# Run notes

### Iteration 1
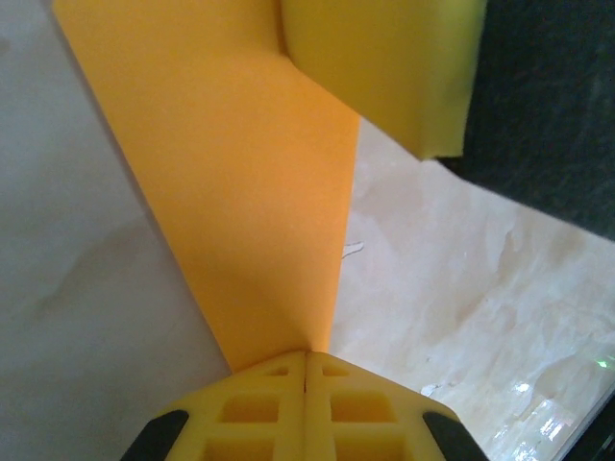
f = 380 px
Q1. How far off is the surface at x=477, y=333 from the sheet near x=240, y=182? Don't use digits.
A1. One hundred eight millimetres

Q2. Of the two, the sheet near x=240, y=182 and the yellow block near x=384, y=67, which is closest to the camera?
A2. The yellow block


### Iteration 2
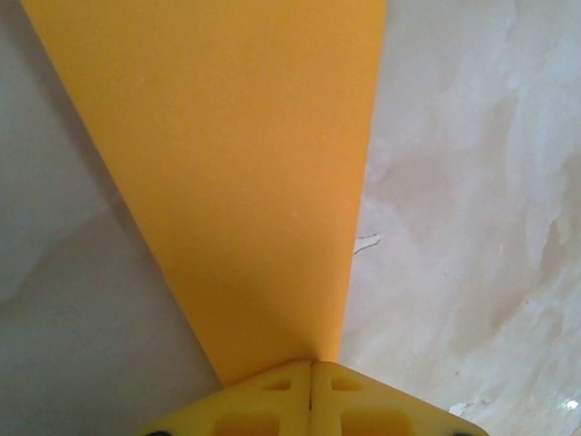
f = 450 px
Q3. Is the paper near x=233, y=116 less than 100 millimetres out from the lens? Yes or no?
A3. Yes

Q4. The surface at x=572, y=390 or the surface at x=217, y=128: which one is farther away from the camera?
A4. The surface at x=572, y=390

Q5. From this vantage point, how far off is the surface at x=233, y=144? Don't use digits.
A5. Sixty-eight millimetres


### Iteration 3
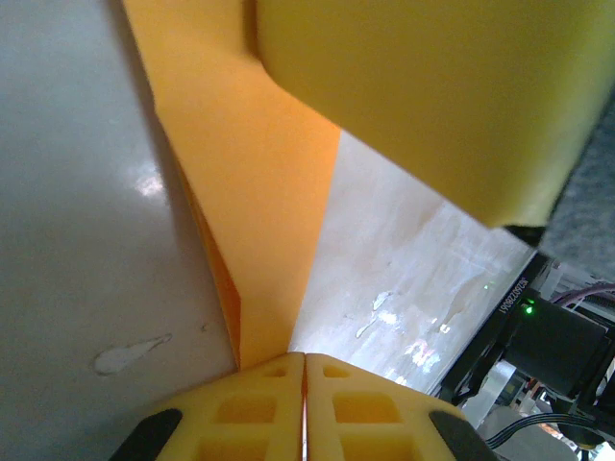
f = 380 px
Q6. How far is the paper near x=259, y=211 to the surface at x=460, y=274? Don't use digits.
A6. One hundred forty-two millimetres

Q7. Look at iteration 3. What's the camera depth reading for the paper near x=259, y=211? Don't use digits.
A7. Sixty-four millimetres

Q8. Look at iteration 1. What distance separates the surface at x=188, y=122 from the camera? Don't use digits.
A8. Sixty-two millimetres

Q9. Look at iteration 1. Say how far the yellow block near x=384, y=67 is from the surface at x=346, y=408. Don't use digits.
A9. Sixty millimetres

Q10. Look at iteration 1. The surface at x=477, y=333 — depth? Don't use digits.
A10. One hundred thirty-five millimetres

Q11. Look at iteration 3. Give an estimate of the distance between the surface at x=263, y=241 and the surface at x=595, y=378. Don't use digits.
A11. Three hundred eleven millimetres

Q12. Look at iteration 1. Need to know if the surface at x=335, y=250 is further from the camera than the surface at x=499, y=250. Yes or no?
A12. No

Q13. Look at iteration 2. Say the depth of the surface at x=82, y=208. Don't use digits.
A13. Sixty-three millimetres

